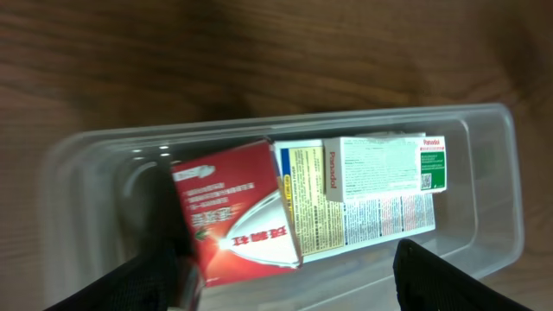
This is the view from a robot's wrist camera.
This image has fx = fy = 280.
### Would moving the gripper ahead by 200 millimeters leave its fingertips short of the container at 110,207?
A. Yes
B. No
B

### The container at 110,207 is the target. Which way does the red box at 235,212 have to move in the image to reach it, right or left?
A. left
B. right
A

